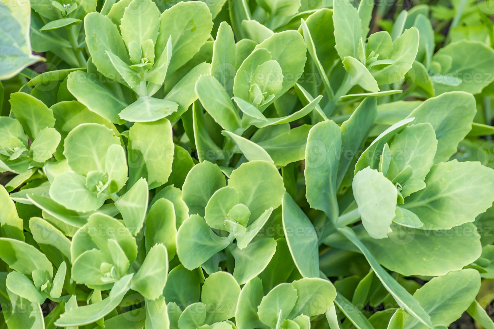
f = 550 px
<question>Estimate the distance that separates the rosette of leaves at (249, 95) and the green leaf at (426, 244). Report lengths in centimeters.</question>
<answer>Straight line: 13.3 cm.</answer>
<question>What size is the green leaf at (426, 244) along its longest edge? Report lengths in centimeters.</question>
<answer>8.6 cm or so.</answer>
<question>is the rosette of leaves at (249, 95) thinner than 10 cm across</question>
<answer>Yes</answer>
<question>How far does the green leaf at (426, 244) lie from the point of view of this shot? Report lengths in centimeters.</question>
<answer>The depth is 31.6 cm.</answer>
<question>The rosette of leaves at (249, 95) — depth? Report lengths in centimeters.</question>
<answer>Somewhere near 30.5 cm.</answer>
